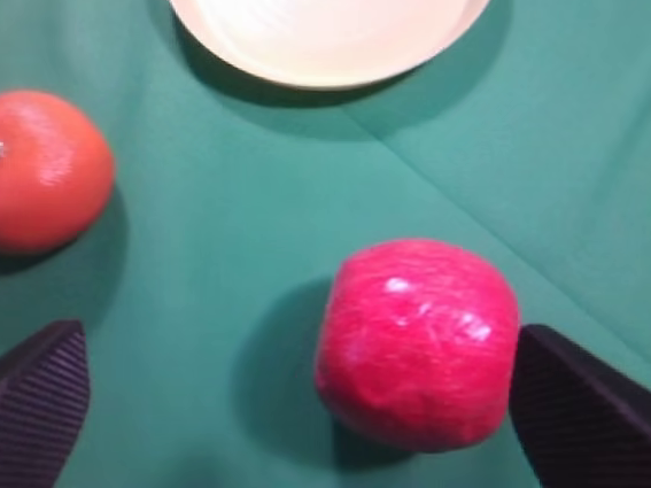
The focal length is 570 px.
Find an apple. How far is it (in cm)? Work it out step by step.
Position in the image: (417, 341)
Edges: (401, 446), (433, 241)
Span in pixels = √((433 - 401)² + (446 - 241)²) = 207 px
Physical span ≈ 7.3 cm
Depth = focal length · physical span / span in pixels = 570 · 7.3 / 207 = 20.1 cm
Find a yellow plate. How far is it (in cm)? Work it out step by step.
Position in the image: (332, 5)
Edges: (176, 13), (480, 13)
Span in pixels = 480 - 176 = 304 px
Physical span ≈ 15.5 cm
Depth = focal length · physical span / span in pixels = 570 · 15.5 / 304 = 29.1 cm
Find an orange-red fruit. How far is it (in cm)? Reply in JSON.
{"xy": [23, 170], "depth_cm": 24.0}
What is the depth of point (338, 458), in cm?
24.8
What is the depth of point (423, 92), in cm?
29.6
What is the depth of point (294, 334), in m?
0.264
